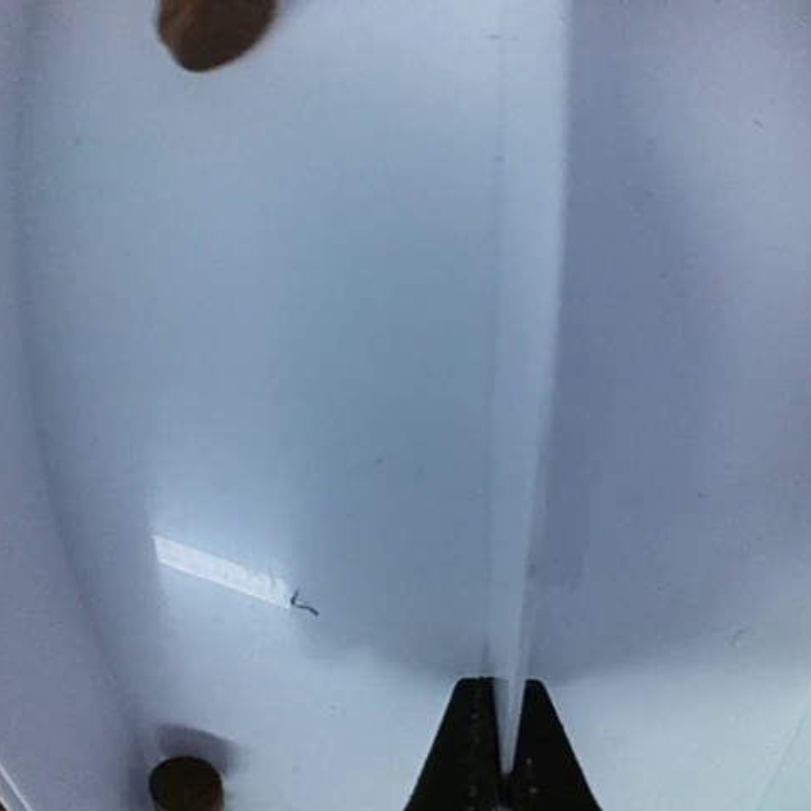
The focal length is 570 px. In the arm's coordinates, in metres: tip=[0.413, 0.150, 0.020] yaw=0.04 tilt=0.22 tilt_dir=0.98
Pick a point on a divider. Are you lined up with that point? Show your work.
Divider: at (507, 423)
Spot straight below the gripper: (494, 685)
Error right in the picture ≈ 0.002 m
Error up in the picture ≈ 0.051 m
Picture right, in the arm's axes = (cos(yaw), sin(yaw)) = (cos(0.04), sin(0.04)) = (0.999, 0.040)
Picture up, in the arm's axes = (-sin(yaw), cos(yaw)) = (-0.040, 0.999)
Move = error right × picture right + error up × picture up = 0.002 × (0.999, 0.040) + 0.051 × (-0.040, 0.999) = (0.000, 0.051) m
New position = tip + move = (0.413, 0.150) + (0.000, 0.051) = (0.413, 0.201) m
Length of the move = √(0.000² + 0.051²) = 0.051 m
Lined up (within 0.02 m)? 0.051 ≥ 0.02, so no
